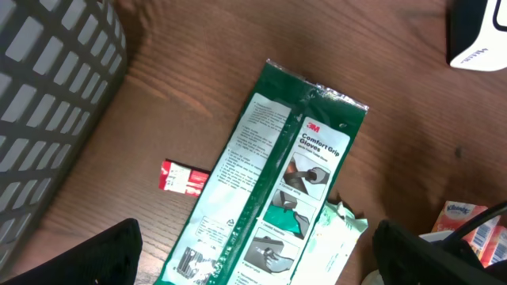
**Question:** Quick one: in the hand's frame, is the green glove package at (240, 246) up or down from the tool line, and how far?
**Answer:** 15.5cm down

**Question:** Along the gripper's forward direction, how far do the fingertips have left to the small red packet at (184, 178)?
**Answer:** 18.3cm

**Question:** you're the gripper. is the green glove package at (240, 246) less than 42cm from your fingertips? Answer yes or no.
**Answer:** yes

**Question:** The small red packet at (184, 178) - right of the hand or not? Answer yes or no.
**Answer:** no

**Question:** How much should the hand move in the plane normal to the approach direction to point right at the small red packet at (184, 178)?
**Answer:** 8.4cm left; 9.9cm down

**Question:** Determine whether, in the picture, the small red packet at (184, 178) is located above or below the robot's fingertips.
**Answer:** above

